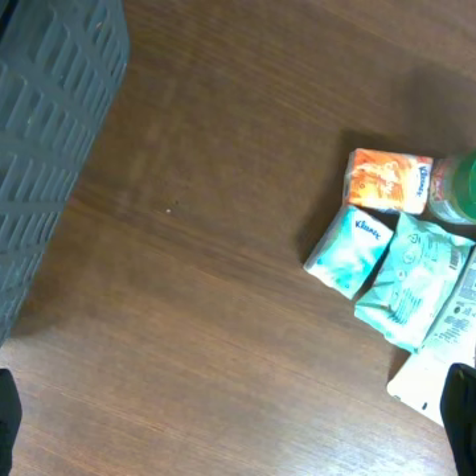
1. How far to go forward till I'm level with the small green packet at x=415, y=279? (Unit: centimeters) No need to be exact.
26 centimeters.
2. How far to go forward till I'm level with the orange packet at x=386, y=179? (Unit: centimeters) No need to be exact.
31 centimeters.
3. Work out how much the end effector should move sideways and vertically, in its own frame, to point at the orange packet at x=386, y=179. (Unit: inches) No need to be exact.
6 inches right / 2 inches down.
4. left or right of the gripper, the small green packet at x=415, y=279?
Right.
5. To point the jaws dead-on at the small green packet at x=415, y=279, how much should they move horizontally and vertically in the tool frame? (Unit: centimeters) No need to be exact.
16 centimeters right / 13 centimeters down.
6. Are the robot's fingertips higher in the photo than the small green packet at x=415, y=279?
No.
